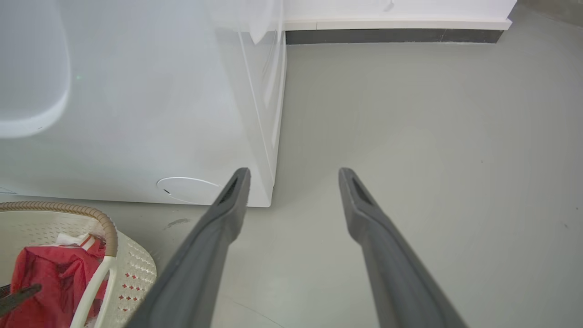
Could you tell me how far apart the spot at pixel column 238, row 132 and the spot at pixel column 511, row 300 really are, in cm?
47.5 cm
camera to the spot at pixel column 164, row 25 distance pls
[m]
0.139 m
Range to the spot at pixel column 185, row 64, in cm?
16.4 cm
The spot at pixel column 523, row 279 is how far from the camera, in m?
0.338 m
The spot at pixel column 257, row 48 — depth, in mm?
268 mm
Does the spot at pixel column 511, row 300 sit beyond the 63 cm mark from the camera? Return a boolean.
false
